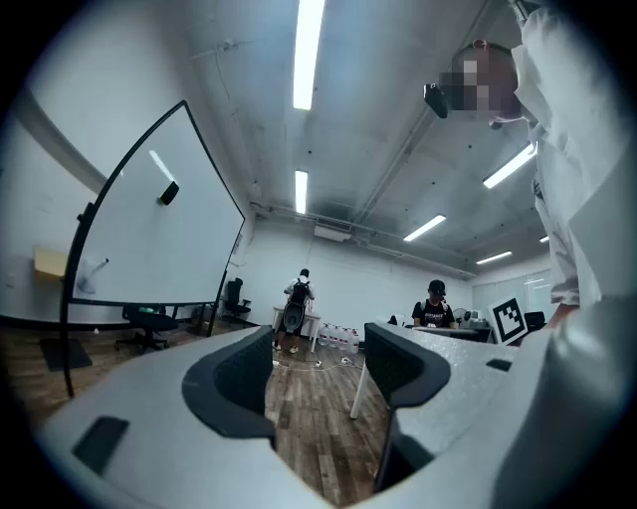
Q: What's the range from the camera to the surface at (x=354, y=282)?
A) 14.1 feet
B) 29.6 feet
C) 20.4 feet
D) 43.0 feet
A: A) 14.1 feet
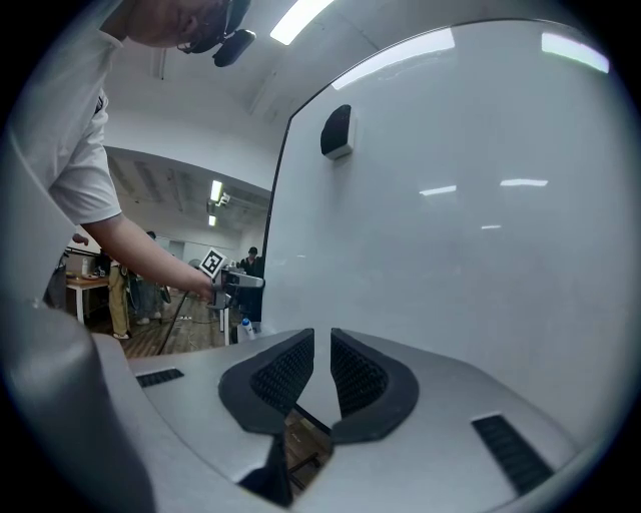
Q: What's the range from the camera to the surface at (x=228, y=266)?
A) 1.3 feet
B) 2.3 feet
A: A) 1.3 feet
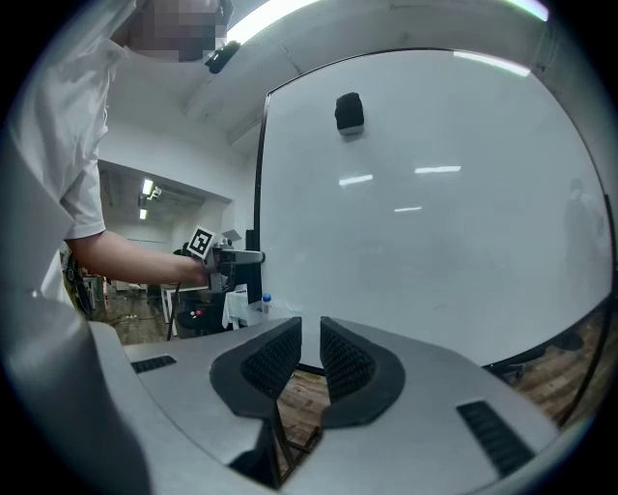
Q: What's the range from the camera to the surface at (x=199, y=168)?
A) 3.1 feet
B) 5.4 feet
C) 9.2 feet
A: B) 5.4 feet
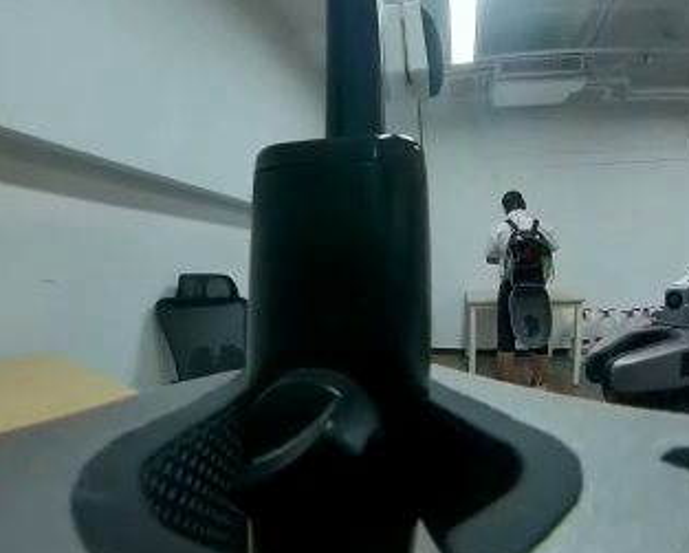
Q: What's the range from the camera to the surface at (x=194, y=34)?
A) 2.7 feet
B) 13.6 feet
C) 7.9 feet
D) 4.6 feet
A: D) 4.6 feet
